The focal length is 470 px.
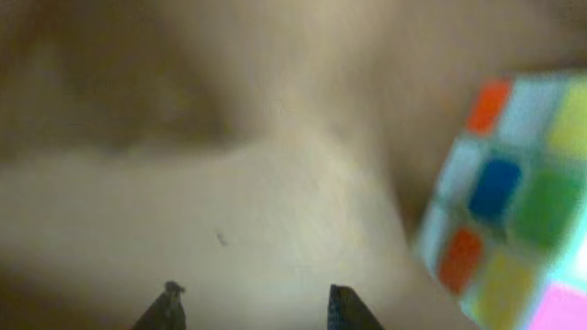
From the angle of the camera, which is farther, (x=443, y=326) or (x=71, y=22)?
(x=443, y=326)

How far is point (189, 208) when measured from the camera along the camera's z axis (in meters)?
0.140

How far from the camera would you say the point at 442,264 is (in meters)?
0.131

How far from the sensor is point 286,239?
144 mm

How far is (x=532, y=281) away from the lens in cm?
9.6

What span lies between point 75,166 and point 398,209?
99mm

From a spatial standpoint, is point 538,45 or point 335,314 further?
point 538,45

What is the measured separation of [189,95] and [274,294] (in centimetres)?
6.6

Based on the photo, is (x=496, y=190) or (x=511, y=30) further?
(x=511, y=30)

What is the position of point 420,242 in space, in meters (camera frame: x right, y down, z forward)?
(0.038, 0.023, 0.148)

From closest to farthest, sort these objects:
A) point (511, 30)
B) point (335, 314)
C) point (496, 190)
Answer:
point (335, 314) → point (496, 190) → point (511, 30)

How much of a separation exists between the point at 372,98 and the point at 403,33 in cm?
2.1

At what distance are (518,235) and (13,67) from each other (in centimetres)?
14.1

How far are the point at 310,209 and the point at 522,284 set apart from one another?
0.201 ft

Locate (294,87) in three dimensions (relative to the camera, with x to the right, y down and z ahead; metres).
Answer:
(0.000, -0.023, 0.139)

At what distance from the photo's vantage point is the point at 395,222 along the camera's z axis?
14.7 cm

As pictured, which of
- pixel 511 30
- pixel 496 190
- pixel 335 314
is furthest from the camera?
pixel 511 30

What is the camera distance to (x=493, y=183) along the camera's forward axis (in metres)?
0.120

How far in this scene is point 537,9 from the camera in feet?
0.453

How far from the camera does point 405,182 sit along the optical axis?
0.479 feet

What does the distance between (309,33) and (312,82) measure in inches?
0.57

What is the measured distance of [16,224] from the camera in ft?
0.444

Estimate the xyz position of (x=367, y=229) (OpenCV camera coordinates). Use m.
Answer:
(0.022, 0.019, 0.146)
